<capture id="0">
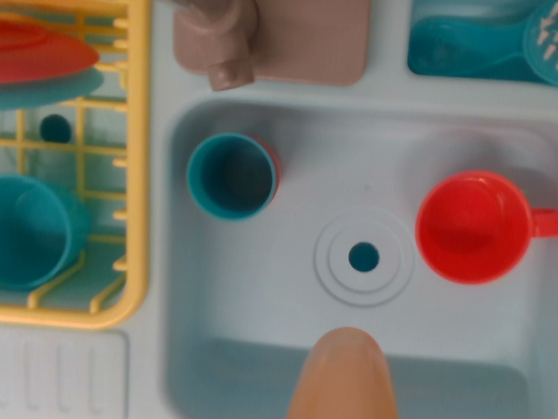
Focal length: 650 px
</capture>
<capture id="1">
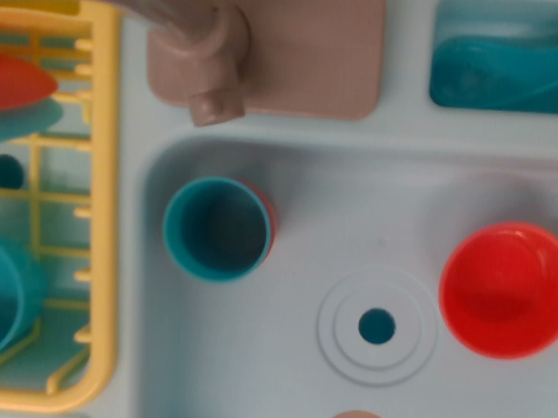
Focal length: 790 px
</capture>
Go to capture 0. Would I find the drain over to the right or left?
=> Right
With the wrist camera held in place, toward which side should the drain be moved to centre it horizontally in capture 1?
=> Left
